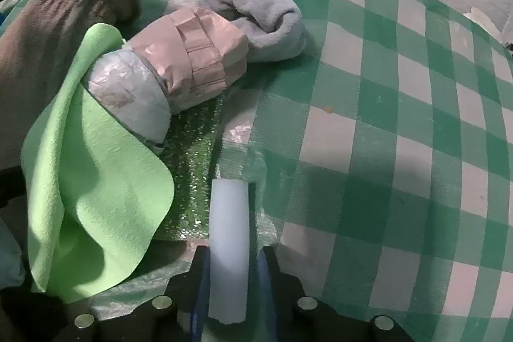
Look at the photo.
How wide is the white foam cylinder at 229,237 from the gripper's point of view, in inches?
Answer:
0.7 inches.
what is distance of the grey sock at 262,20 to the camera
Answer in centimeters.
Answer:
10.7 centimeters.
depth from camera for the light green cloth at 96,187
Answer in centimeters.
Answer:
9.5 centimeters.
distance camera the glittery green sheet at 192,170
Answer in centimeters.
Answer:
12.9 centimeters.
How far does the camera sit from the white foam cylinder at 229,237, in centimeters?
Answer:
11.8 centimeters.
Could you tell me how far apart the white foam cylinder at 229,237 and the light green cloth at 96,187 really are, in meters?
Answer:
0.064 meters.
